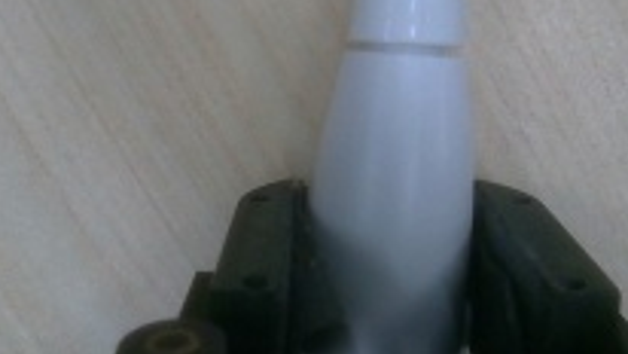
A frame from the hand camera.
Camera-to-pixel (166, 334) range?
Close to 7.0 cm.

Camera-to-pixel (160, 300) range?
Close to 12.0 cm.

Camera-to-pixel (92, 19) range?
Close to 10.8 cm.

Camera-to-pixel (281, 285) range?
Close to 7.3 cm.

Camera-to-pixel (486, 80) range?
Close to 10.8 cm.

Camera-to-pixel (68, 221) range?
Close to 11.6 cm.

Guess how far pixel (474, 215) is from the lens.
Depth: 9.7 cm.

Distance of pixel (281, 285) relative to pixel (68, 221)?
Close to 5.9 cm.

